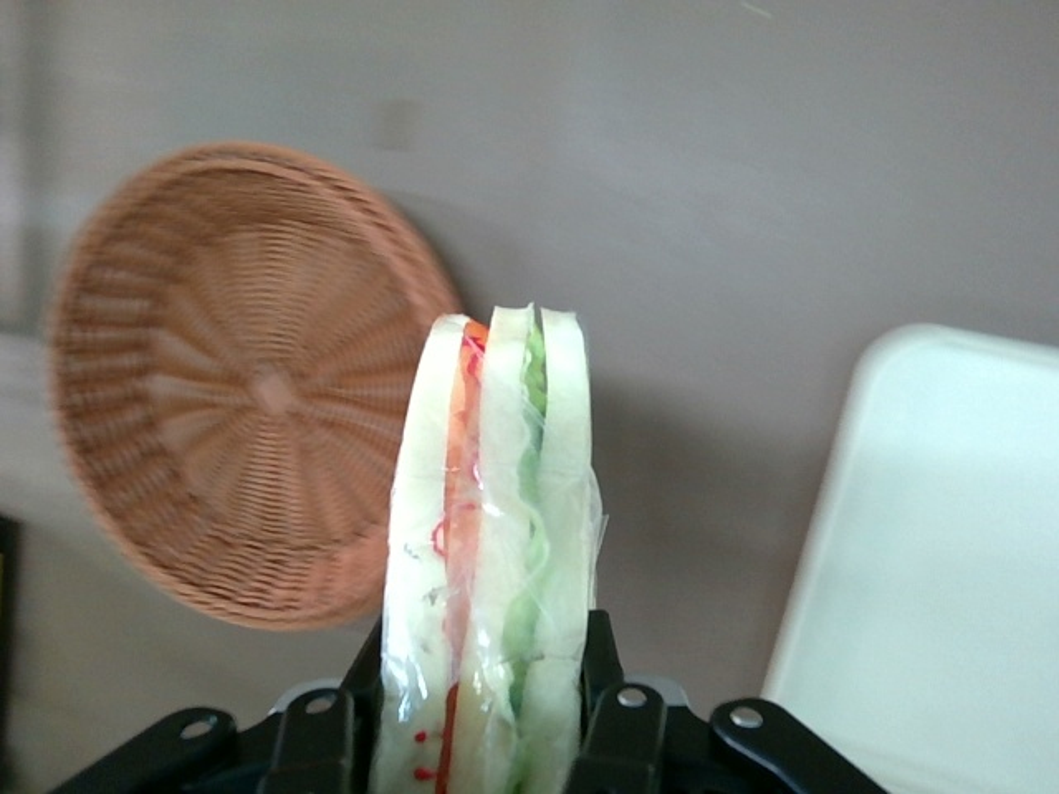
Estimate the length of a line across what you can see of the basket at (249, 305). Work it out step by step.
True size ≈ 28.9 cm
Edges: (178, 597), (296, 152)
Size in pixels = √((296 − 178)² + (597 − 152)²) = 460 px
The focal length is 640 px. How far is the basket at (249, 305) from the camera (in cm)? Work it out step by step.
Distance from the camera = focal length × true size ÷ size in pixels = 640 × 28.9 ÷ 460 = 40.2 cm
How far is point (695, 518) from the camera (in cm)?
38.6
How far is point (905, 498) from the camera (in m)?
0.352
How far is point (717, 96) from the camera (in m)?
0.353
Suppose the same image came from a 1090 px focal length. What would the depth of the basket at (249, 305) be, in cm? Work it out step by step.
Distance from the camera = focal length × true size ÷ size in pixels = 1090 × 28.9 ÷ 460 = 68.5 cm
